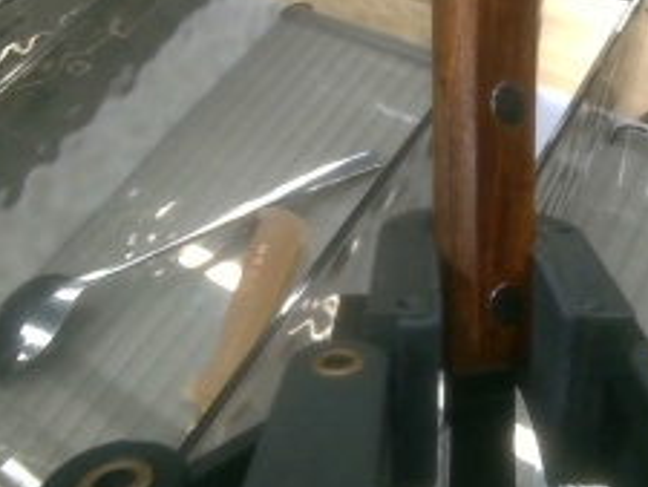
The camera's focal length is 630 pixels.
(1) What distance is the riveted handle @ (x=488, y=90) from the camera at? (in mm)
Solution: approx. 79 millimetres
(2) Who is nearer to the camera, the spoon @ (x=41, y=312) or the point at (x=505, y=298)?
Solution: the point at (x=505, y=298)
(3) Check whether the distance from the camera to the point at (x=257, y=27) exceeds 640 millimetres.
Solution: no
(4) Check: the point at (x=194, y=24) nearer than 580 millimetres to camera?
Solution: yes
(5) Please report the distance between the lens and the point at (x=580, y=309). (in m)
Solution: approx. 0.070 metres
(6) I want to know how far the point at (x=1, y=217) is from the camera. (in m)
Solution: approx. 0.270 metres
